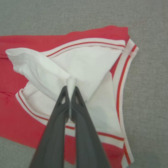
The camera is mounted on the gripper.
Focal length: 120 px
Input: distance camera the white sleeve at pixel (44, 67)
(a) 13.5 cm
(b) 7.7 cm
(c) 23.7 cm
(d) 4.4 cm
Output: a
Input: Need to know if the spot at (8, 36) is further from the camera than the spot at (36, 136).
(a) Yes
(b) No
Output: a
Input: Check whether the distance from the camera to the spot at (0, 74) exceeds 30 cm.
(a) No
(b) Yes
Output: a
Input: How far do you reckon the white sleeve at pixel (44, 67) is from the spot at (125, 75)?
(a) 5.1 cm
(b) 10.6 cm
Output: b
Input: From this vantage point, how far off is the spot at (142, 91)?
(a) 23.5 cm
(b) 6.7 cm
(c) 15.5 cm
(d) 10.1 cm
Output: c
